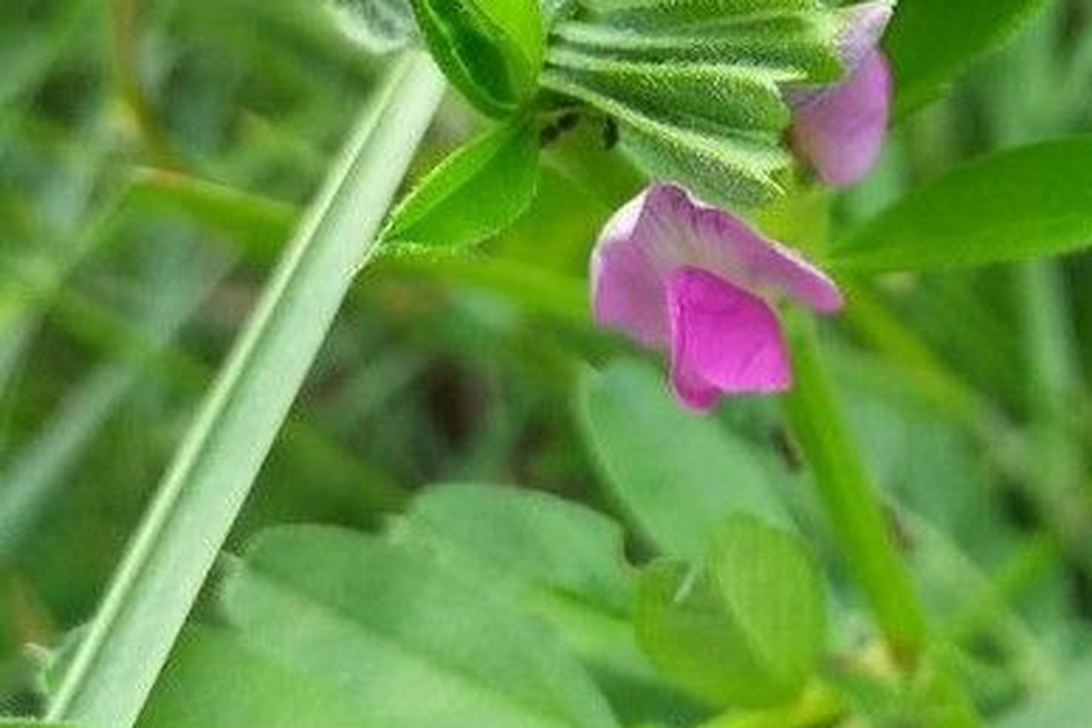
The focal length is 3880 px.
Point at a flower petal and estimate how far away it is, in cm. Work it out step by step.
Position in the image: (689, 246)
Edges: (593, 258), (833, 283)
Span in the image = √((833 - 593)² + (283 - 258)²) = 241 px
Actual span ≈ 1.5 cm
Depth = focal length × actual span / span in the image = 3880 × 1.5 / 241 = 24.1 cm
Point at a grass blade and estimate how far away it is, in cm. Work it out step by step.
Position in the image: (241, 413)
Edges: (83, 723), (427, 63)
Span in the image = √((427 - 83)² + (723 - 63)²) = 744 px
Actual span ≈ 4.9 cm
Depth = focal length × actual span / span in the image = 3880 × 4.9 / 744 = 25.6 cm
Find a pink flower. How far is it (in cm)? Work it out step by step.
Position in the image: (701, 292)
Edges: (605, 227), (785, 351)
Span in the image = √((785 - 605)² + (351 - 227)²) = 219 px
Actual span ≈ 1.3 cm
Depth = focal length × actual span / span in the image = 3880 × 1.3 / 219 = 23.0 cm
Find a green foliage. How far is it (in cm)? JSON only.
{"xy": [1022, 207], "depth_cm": 25.6}
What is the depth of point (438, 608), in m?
0.27
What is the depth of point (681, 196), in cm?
23.1
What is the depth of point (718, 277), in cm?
23.7
